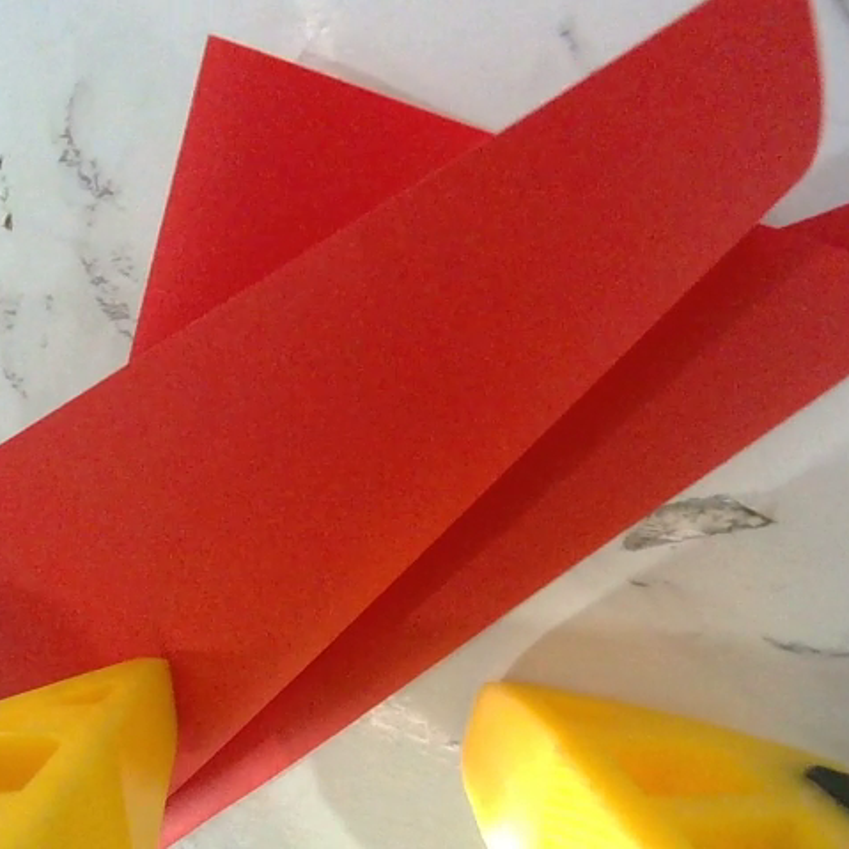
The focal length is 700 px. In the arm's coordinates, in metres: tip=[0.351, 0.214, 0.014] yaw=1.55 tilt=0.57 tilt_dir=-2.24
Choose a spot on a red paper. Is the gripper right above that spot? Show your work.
Red paper: at (321, 424)
Where the gripper would land: (344, 694)
Error right in the picture ≈ 0.000 m
Error up in the picture ≈ 0.037 m
Picture right, in the arm's axes = (cos(yaw), sin(yaw)) = (cos(1.55), sin(1.55)) = (0.021, 1.000)
Picture up, in the arm's axes = (-sin(yaw), cos(yaw)) = (-1.000, 0.021)
Move = error right × picture right + error up × picture up = 0.000 × (0.021, 1.000) + 0.037 × (-1.000, 0.021) = (-0.037, 0.001) m
Goal = tip + move = (0.351, 0.214) + (-0.037, 0.001) = (0.314, 0.215) m
Length of the move = √((-0.037)² + 0.001²) = 0.037 m
Lined up (within 0.02 m)? 0.037 ≥ 0.02, so no
